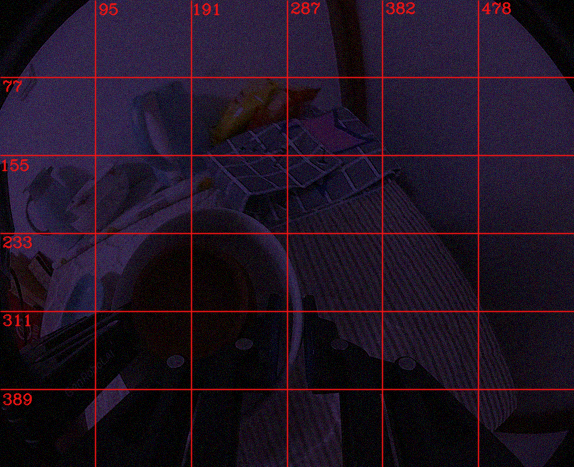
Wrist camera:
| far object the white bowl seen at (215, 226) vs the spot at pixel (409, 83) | The spot at pixel (409, 83) |
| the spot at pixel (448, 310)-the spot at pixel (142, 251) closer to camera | The spot at pixel (142, 251) |
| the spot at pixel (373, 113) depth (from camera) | 461mm |
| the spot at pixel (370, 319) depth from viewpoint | 206mm |
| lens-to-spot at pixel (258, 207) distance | 300mm |
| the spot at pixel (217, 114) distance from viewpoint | 448mm |
